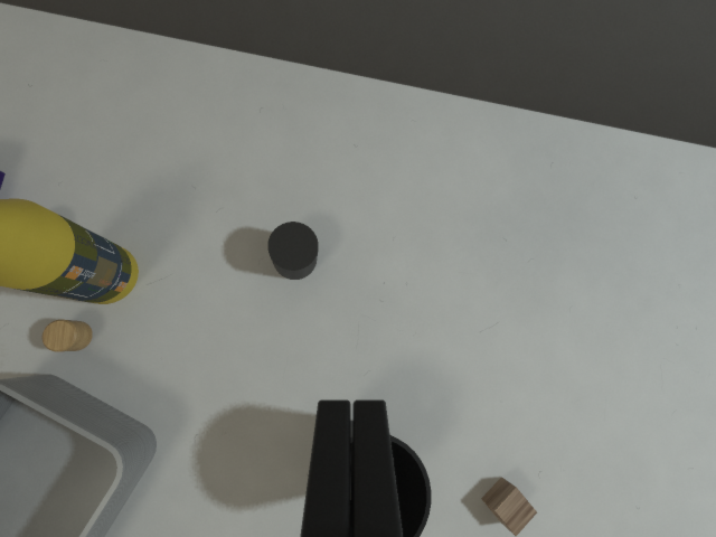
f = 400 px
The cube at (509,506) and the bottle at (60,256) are 0.383 m apart.
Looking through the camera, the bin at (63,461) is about 0.321 m away.
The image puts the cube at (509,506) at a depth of 0.335 m.
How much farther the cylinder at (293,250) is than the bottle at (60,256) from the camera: 0.081 m.
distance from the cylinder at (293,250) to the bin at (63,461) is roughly 0.251 m
